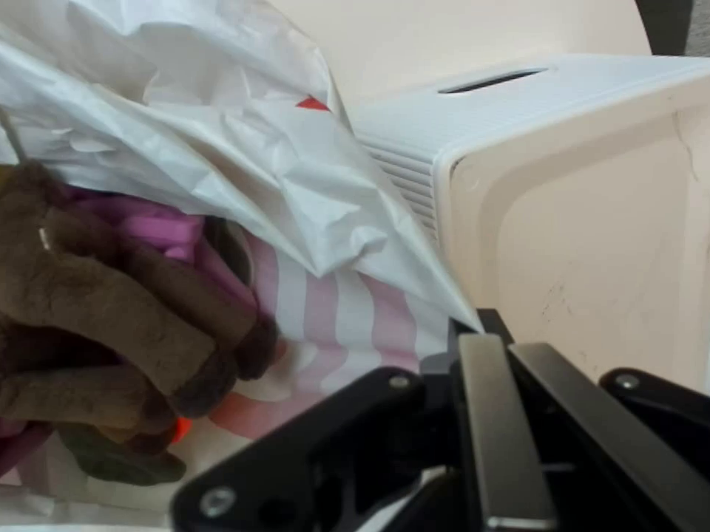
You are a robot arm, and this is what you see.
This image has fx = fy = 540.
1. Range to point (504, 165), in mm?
~303 millimetres
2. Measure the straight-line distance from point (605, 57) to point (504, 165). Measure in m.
~0.224 metres
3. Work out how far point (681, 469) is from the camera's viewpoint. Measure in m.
~0.082 metres
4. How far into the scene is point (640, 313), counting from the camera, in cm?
~41.5 centimetres
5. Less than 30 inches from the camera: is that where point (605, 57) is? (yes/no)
Yes
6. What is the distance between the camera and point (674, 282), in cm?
~42.6 centimetres
